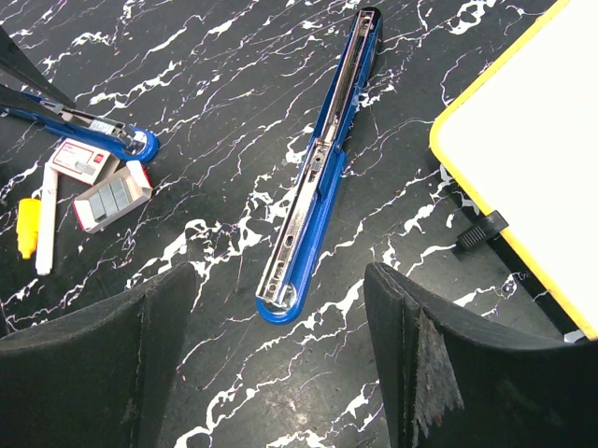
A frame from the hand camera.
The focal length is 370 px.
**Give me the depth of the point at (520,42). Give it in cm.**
Estimated at 23.2 centimeters.

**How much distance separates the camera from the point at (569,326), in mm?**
241 millimeters from the camera.

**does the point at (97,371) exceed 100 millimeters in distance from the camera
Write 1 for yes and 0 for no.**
0

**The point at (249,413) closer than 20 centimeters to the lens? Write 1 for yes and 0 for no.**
0

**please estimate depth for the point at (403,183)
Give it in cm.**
Close to 29.9 centimeters.

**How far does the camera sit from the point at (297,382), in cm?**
The depth is 27.1 centimeters.

